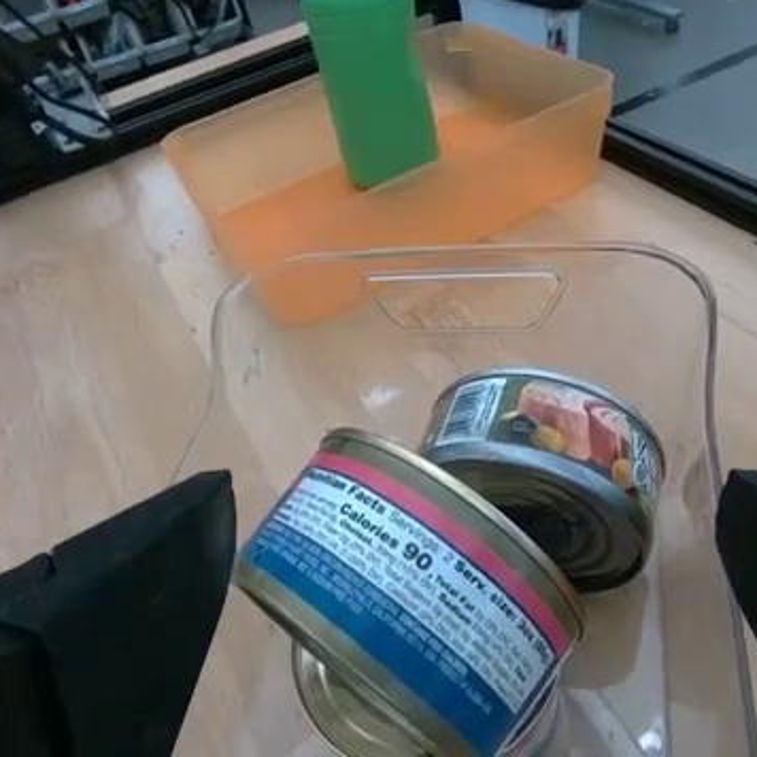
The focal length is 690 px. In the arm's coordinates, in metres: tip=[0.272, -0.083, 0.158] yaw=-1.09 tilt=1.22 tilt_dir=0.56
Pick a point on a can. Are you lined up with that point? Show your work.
Can: at (400, 579)
Going straight down, the gripper lands at: (510, 656)
Gap right in the picture ~ -0.020 m
Gap up in the picture ~ 0.011 m
Picture right, in the arm's axes = (cos(yaw), sin(yaw)) = (cos(-1.09), sin(-1.09)) = (0.462, -0.887)
Picture up, in the arm's axes = (-sin(yaw), cos(yaw)) = (0.887, 0.462)
Move = gap right * picture right + gap up * picture up = -0.020 * (0.462, -0.887) + 0.011 * (0.887, 0.462) = (0.001, 0.023) m
New position = tip + move = (0.272, -0.083) + (0.001, 0.023) = (0.273, -0.060) m
Length of the move = sqrt(0.001**2 + 0.023**2) = 0.023 m
Lined up (within 0.02 m)? 0.023 >= 0.02, so no
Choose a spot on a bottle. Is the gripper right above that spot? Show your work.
Bottle: at (358, 22)
Going straight down, the gripper lands at: (510, 656)
Gap right in the picture ~ -0.047 m
Gap up in the picture ~ 0.383 m
Picture right, in the arm's axes = (cos(yaw), sin(yaw)) = (cos(-1.09), sin(-1.09)) = (0.462, -0.887)
Picture up, in the arm's axes = (-sin(yaw), cos(yaw)) = (0.887, 0.462)
Move = gap right * picture right + gap up * picture up = -0.047 * (0.462, -0.887) + 0.383 * (0.887, 0.462) = (0.318, 0.219) m
New position = tip + move = (0.272, -0.083) + (0.318, 0.219) = (0.590, 0.136) m
Length of the move = sqrt(0.318**2 + 0.219**2) = 0.386 m
Lined up (within 0.02 m)? 0.386 >= 0.02, so no
